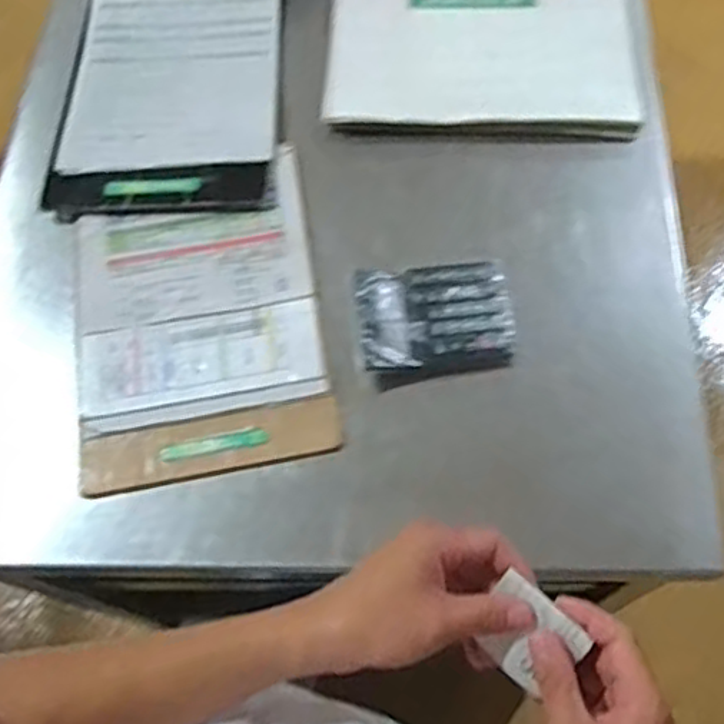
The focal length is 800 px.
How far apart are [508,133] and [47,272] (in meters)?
0.49

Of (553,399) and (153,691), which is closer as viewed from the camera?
(153,691)

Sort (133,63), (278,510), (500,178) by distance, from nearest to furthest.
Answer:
(278,510), (500,178), (133,63)

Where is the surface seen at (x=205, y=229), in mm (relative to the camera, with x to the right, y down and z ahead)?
(-153, -133, 804)

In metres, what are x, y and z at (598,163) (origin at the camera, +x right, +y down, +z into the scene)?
(0.246, -0.206, 0.799)

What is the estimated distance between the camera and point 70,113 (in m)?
0.88

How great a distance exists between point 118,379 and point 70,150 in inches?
10.48

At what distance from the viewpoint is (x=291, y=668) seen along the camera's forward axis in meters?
0.47

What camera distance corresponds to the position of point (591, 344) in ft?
2.36

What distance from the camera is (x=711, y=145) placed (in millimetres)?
1922

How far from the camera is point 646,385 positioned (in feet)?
2.30

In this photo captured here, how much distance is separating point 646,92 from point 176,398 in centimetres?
57.8

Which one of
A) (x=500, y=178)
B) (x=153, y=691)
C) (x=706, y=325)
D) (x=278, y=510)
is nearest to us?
(x=153, y=691)

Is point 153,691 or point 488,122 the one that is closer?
point 153,691

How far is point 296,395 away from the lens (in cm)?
73.0

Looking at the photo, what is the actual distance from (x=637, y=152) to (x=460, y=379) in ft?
1.04

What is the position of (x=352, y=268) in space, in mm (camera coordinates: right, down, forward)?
(-7, -91, 767)

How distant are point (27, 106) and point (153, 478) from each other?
0.45 metres

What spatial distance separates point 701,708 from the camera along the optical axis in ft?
4.51

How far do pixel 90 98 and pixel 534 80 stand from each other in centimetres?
48.5

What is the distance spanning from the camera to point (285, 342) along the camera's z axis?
749 mm

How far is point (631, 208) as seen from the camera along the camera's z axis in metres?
0.77

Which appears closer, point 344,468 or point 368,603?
point 368,603
